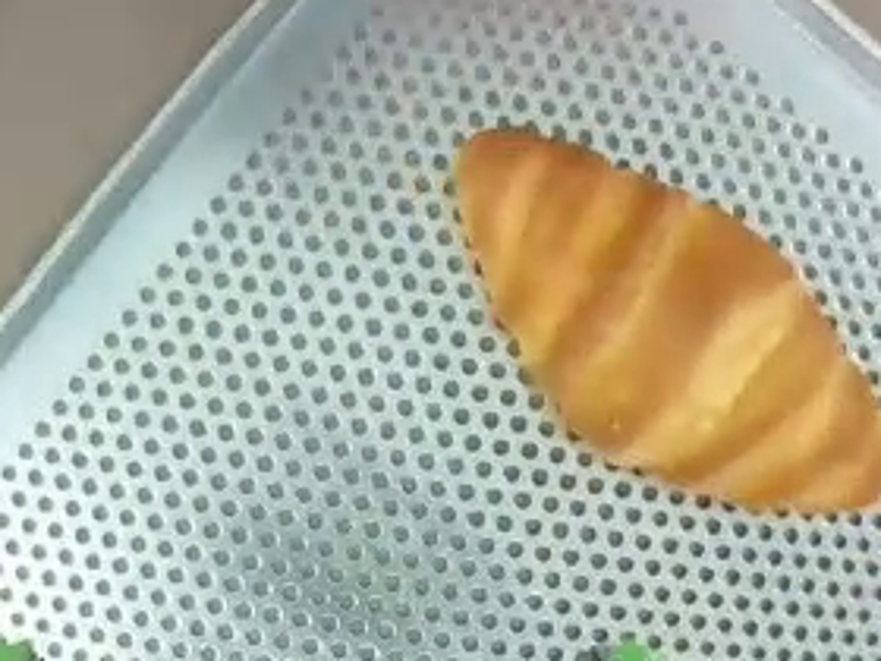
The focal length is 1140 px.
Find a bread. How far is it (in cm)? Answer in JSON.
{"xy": [674, 338], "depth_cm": 26.9}
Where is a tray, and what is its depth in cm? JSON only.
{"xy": [240, 464], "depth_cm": 31.8}
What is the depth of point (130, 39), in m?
0.33
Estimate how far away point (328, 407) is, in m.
0.32
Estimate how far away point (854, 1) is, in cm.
32.2
